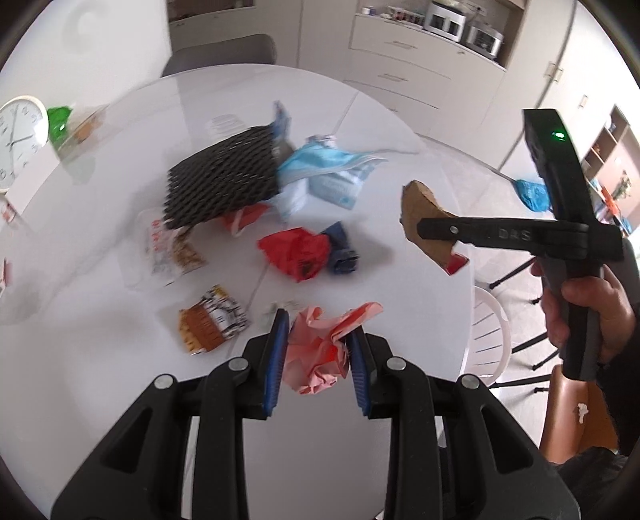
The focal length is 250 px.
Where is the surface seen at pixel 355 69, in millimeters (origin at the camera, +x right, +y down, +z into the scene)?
(311, -1494, 1472)

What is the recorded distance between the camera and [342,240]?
9.67 inches

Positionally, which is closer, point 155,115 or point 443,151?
point 155,115

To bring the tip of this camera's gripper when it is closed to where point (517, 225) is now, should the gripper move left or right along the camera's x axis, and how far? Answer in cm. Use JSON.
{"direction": "right", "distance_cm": 11.9}

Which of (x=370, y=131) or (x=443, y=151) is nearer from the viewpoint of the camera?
(x=370, y=131)

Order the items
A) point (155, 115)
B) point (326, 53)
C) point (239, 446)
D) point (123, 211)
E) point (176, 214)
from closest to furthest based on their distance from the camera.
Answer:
point (239, 446)
point (176, 214)
point (123, 211)
point (155, 115)
point (326, 53)

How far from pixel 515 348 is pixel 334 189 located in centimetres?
113.3

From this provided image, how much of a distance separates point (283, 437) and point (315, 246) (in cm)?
17.7

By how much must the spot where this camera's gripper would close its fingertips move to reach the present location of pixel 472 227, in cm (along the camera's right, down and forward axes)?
(10.6, -5.8, 1.1)

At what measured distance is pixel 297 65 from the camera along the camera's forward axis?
154.0cm

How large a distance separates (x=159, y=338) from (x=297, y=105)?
1.586 feet

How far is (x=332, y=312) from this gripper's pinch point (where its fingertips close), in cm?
10.7

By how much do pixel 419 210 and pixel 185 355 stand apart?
0.822 ft

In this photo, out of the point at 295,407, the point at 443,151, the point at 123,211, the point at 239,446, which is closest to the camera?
the point at 239,446

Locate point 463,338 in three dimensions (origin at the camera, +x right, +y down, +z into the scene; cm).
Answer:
(16.7, 8.7, 23.1)

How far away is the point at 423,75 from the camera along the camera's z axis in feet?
4.341

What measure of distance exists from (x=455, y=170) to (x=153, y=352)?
2.110m

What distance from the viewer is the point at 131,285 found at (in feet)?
0.729

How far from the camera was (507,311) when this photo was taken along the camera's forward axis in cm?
108.1

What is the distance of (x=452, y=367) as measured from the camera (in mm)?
213

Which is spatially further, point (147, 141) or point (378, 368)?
point (147, 141)

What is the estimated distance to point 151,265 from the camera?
236mm

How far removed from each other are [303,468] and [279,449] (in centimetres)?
2.9

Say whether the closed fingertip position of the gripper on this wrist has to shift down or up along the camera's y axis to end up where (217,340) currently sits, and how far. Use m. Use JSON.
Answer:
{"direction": "down", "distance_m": 0.037}

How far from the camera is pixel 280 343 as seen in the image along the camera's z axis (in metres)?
0.094

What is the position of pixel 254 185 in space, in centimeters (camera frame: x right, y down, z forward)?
(-5.7, -7.1, 21.7)

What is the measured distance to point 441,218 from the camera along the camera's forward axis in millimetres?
180
